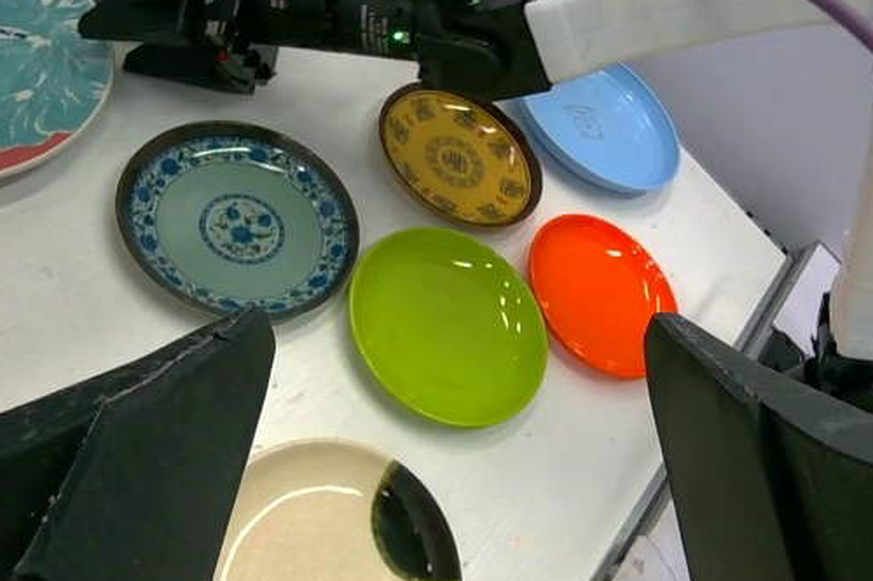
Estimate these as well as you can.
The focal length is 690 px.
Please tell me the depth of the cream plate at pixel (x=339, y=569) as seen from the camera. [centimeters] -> 36.2 centimeters
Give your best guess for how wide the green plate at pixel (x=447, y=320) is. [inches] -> 5.9 inches
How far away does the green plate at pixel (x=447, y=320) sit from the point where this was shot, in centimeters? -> 48.1 centimeters
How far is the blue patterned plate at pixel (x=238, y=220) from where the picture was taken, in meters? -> 0.446 meters
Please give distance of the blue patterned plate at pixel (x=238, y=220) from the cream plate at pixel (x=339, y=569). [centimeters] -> 22.3 centimeters
